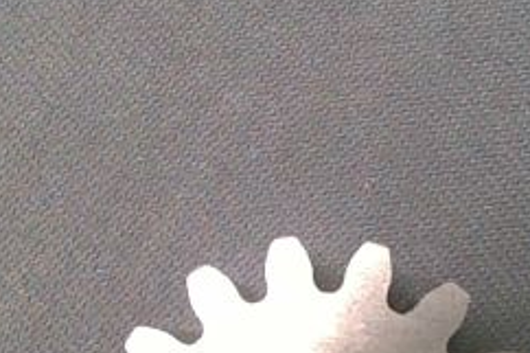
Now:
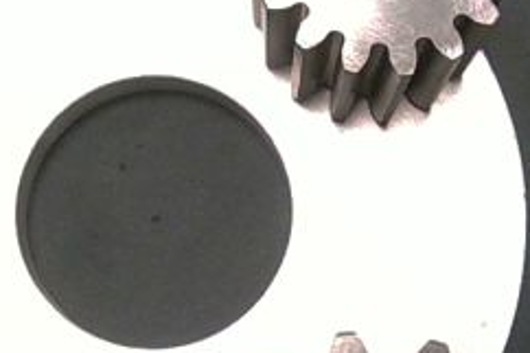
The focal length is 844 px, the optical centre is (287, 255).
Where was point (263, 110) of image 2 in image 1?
out of view
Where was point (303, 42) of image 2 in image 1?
out of view
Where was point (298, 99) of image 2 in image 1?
out of view
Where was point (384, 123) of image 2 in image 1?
out of view
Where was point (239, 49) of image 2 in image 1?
out of view
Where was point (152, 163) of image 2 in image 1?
out of view
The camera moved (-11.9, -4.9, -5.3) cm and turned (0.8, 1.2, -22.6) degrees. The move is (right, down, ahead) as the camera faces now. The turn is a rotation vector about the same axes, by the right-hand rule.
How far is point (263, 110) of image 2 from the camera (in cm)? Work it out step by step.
Match in image 1: out of view, so can't triangulate
Estimated depth ≈ 15.4 cm
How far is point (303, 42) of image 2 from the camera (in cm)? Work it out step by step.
Match in image 1: out of view, so can't triangulate
Estimated depth ≈ 12.9 cm
